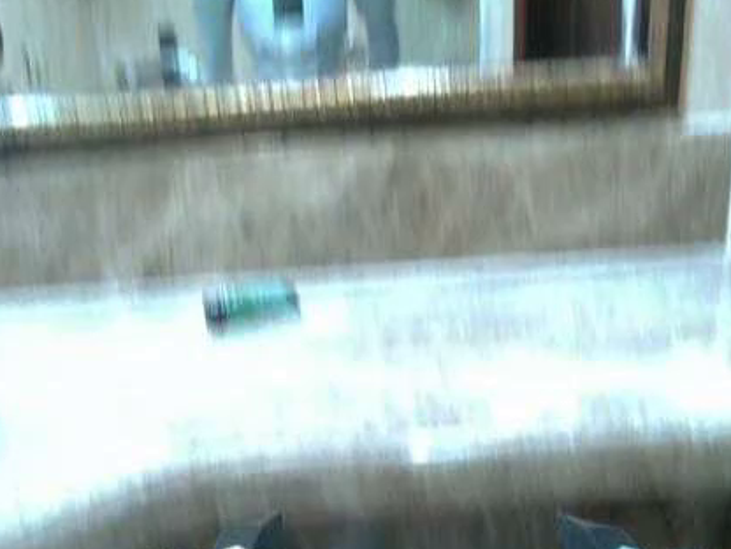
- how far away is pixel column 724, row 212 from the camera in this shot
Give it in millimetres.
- 710 mm
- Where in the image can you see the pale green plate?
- can't see any pale green plate
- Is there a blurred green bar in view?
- yes
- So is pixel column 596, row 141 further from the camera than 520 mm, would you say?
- yes
